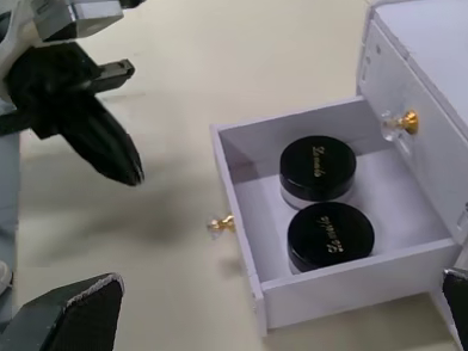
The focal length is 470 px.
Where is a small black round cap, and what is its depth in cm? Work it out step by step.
Pixel: (330, 233)
Endpoints: (288, 242), (371, 223)
Apparent span = sqrt((371 - 288)^2 + (242 - 223)^2) = 85 px
Physical span ≈ 5.2 cm
Depth = focal length * physical span / apparent span = 470 * 5.2 / 85 = 28.8 cm
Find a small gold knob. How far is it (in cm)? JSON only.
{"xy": [219, 225], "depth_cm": 31.0}
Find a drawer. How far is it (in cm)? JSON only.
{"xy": [297, 301], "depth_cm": 26.7}
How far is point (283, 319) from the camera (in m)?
0.284
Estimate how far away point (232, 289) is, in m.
0.316
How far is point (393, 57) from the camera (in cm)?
27.6
